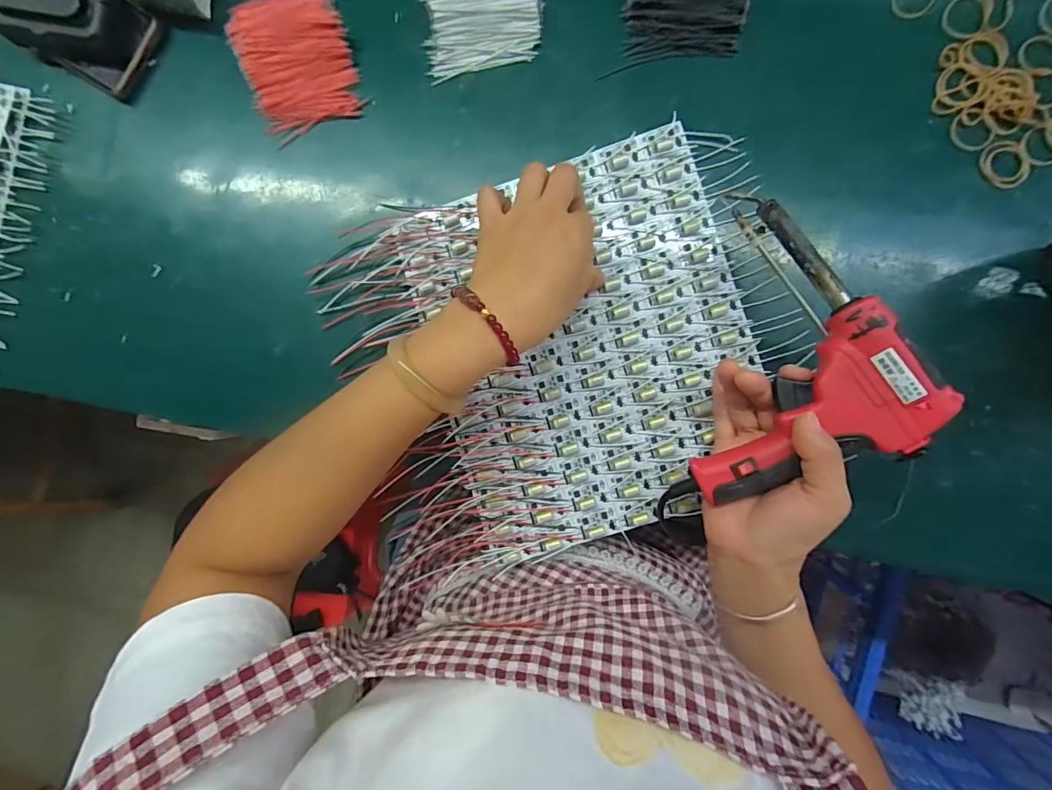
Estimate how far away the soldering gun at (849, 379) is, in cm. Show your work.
Opposite edges: (775, 200), (686, 541)
True size ≈ 23.0 cm
Size in the image = √((775 − 686)² + (541 − 200)²) = 352 px
Focal length ≈ 440 px
Distance = focal length × true size / size in the image = 440 × 23.0 / 352 = 28.8 cm
